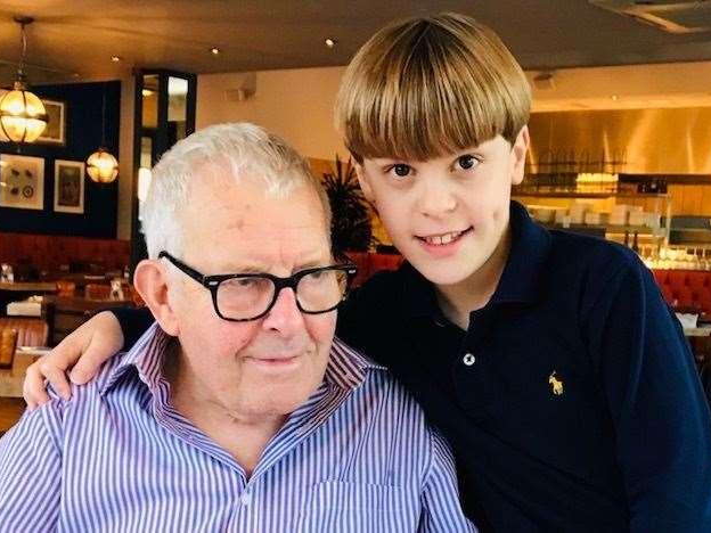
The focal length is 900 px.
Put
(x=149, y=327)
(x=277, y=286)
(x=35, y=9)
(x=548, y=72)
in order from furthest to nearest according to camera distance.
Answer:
1. (x=548, y=72)
2. (x=35, y=9)
3. (x=149, y=327)
4. (x=277, y=286)

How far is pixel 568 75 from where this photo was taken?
36.8 feet

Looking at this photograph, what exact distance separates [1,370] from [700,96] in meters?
9.33

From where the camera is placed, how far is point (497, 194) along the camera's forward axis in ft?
4.33

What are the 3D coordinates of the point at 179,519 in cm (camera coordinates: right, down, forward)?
(-26, 38, 135)

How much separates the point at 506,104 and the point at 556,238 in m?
0.28

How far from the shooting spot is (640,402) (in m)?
1.25

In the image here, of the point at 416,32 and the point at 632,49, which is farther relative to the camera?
the point at 632,49

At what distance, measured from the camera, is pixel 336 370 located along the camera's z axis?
1.48m

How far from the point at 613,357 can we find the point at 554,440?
0.16 metres

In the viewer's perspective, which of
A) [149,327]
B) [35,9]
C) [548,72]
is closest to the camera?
[149,327]

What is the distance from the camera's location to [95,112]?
14.0m

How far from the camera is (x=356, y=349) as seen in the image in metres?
1.61

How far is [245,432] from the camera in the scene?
4.75 feet

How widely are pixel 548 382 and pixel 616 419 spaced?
4.6 inches

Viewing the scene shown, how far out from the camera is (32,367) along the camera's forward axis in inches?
59.0

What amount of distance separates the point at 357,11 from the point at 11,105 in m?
3.06

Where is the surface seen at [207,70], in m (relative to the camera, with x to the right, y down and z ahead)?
(-1.70, -2.26, 10.38)

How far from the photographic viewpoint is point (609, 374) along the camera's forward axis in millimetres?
1283

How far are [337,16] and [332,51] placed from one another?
152 cm

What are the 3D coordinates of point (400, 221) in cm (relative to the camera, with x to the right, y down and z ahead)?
(7, -7, 133)

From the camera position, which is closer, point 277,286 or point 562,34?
point 277,286

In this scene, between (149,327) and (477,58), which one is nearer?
(477,58)
